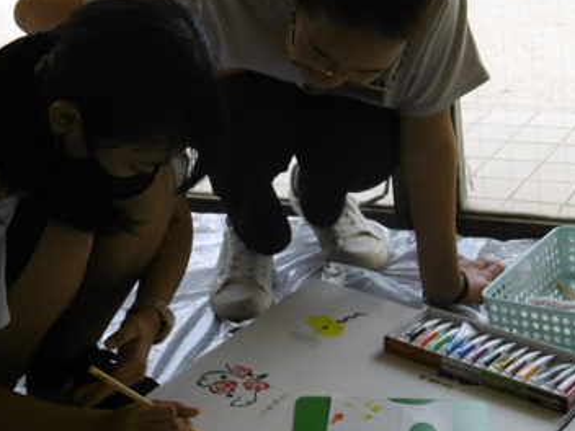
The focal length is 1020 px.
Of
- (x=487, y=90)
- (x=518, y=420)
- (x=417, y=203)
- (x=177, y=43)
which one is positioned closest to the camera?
(x=177, y=43)

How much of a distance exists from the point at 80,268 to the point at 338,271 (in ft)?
2.57

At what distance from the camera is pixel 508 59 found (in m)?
2.06

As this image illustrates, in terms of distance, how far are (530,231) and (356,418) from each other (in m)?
0.99

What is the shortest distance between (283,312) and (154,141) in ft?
1.93

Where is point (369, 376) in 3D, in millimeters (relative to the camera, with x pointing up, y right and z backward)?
(-213, 109, -1365)

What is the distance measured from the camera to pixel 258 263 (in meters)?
1.89

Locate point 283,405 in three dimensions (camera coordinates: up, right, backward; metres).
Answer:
(-0.24, -0.01, -1.32)

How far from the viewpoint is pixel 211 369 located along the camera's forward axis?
4.62ft

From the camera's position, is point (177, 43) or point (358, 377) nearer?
point (177, 43)

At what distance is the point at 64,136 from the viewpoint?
1060mm

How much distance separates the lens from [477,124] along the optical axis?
2135 millimetres

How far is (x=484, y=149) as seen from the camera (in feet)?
7.05

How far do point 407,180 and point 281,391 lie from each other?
1.76ft

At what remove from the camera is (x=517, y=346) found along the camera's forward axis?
1.41 m

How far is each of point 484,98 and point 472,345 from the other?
2.78 feet

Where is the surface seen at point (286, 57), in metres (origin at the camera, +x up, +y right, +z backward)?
(0.25, 0.00, -1.60)

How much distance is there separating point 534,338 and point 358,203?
780 millimetres

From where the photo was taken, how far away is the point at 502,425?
1244mm

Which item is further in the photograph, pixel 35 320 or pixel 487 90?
pixel 487 90

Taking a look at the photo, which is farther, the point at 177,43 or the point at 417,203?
the point at 417,203

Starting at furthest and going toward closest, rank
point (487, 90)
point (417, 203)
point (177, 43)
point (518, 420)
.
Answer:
point (487, 90) → point (417, 203) → point (518, 420) → point (177, 43)

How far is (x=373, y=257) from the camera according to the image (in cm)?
198
